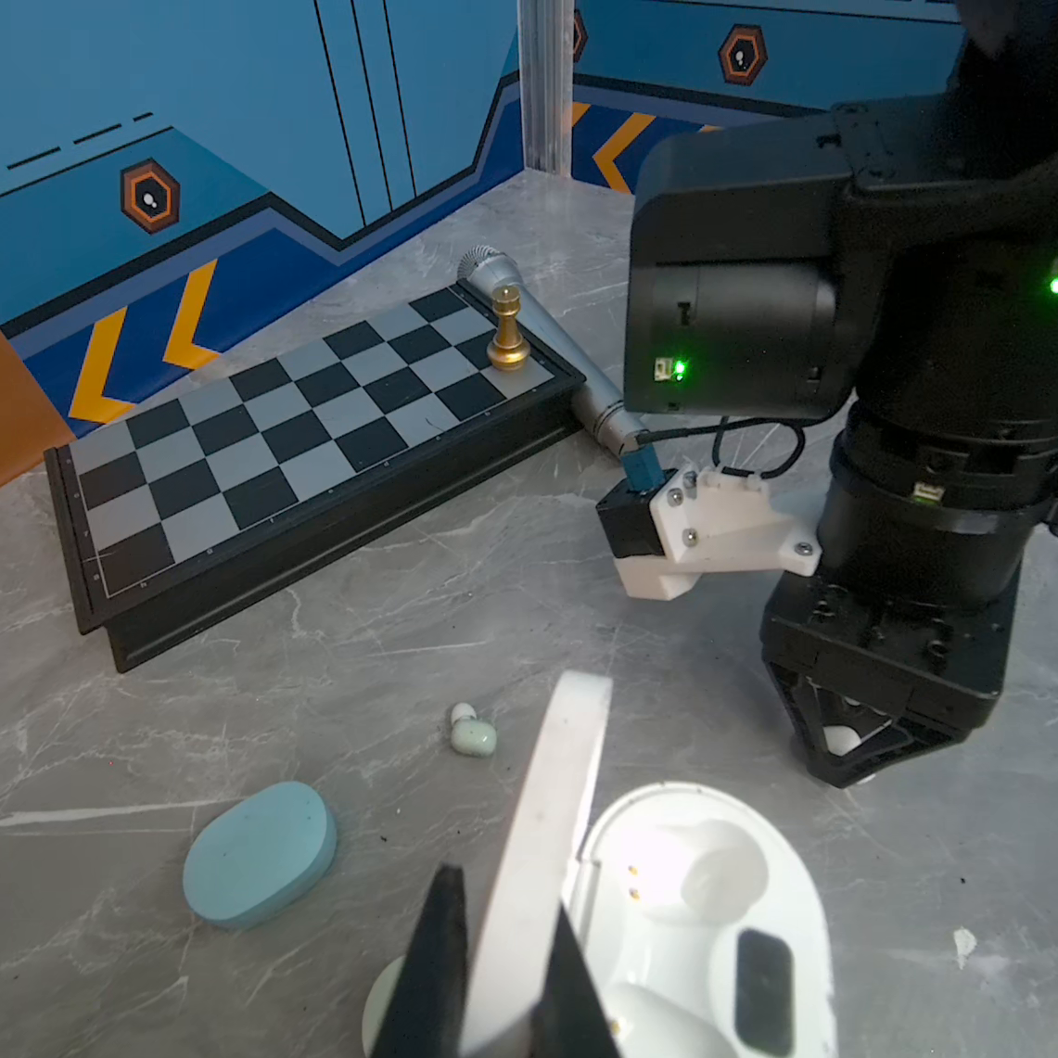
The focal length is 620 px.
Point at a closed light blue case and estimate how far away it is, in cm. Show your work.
Pixel: (259, 854)
Opposite edges: (227, 810), (291, 902)
Apparent size = √((291 - 227)² + (902 - 810)²) = 112 px
Physical size ≈ 4.4 cm
Distance from the camera = focal length · physical size / apparent size = 620 · 4.4 / 112 = 24.4 cm
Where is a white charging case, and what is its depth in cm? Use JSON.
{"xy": [704, 925], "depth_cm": 10.1}
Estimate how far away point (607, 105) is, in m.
0.686
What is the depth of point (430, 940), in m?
0.077
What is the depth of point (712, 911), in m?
0.102
